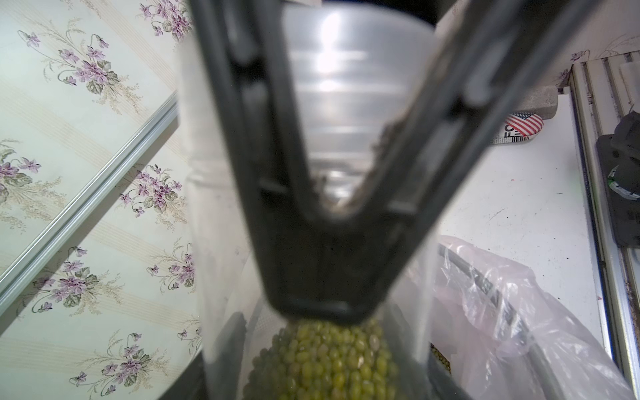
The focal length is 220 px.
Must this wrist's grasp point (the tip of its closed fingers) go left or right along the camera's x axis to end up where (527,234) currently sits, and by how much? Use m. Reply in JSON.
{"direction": "right", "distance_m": 0.356}

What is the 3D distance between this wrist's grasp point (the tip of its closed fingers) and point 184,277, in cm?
60.6

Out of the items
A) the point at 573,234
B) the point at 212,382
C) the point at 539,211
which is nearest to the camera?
the point at 212,382

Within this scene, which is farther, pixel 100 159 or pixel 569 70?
pixel 569 70

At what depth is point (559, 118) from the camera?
458mm

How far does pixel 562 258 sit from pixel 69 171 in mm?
855

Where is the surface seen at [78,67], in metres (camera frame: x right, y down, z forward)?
(-0.458, -0.235, 0.431)

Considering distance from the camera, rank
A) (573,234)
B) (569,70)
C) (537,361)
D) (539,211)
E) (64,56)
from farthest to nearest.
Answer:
1. (569,70)
2. (64,56)
3. (539,211)
4. (573,234)
5. (537,361)

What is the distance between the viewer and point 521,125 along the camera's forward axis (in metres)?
0.45

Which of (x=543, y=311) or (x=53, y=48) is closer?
(x=543, y=311)

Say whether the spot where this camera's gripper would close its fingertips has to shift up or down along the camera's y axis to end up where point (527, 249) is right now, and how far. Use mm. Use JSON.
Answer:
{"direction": "down", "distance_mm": 30}

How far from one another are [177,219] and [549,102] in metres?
0.86

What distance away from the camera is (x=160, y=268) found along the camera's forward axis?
0.54 metres

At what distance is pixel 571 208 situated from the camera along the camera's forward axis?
36.9cm

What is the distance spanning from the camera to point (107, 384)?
18.19 inches

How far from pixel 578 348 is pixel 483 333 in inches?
1.60

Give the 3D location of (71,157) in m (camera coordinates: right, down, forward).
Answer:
(-0.465, -0.071, 0.426)

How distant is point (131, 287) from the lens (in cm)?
49.7

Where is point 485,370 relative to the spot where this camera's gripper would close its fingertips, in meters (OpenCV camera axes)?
(0.111, 0.055, 0.051)

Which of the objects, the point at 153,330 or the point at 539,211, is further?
the point at 153,330

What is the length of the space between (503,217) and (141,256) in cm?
75.1

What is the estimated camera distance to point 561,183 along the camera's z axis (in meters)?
0.39

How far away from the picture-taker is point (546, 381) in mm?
115

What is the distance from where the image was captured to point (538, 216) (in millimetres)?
383

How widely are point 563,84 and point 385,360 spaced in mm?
787

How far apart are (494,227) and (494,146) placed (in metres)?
0.19

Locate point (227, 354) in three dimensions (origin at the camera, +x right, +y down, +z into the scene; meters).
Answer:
(-0.028, 0.047, 0.071)
